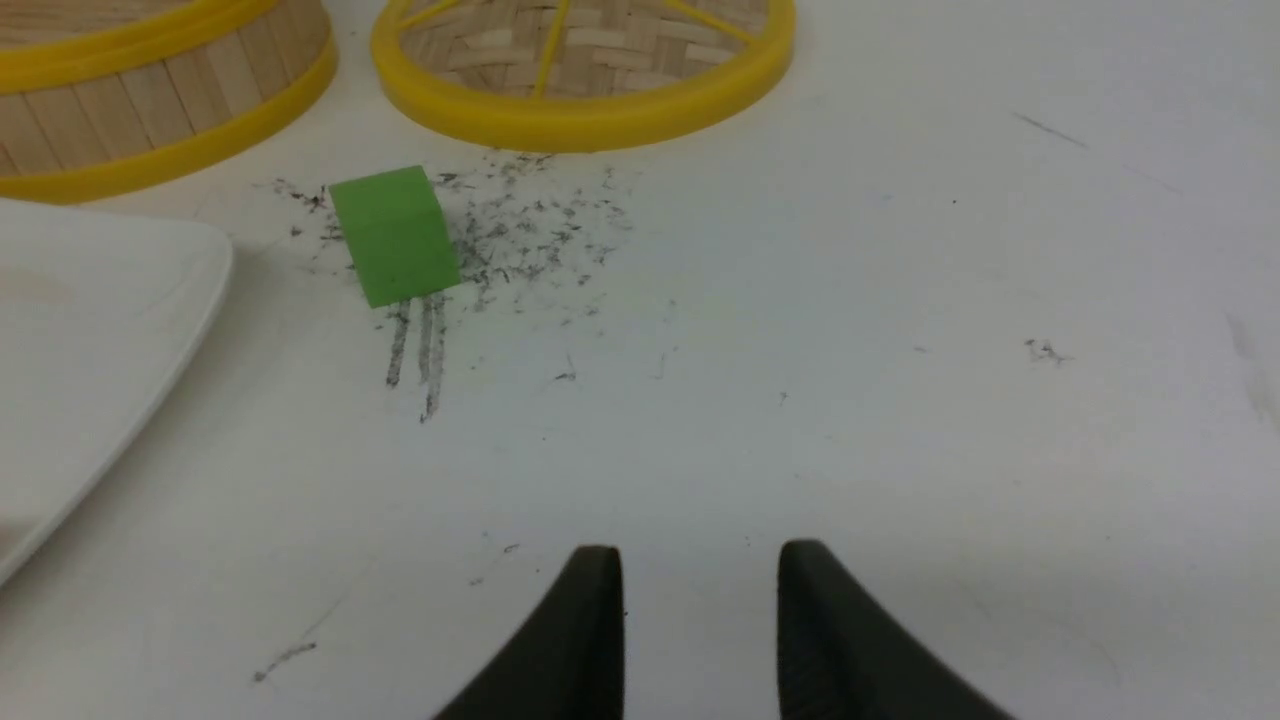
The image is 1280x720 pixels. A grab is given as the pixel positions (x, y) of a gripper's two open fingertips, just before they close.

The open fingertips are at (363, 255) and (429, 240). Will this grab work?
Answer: No

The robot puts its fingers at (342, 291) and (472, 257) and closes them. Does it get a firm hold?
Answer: Yes

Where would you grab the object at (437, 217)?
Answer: [[324, 276], [473, 237]]

